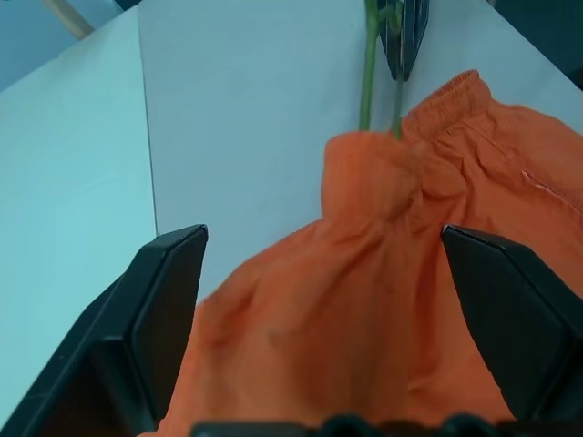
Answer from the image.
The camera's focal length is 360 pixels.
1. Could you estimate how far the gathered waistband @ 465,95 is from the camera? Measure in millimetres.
252 millimetres
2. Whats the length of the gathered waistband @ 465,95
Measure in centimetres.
6 centimetres
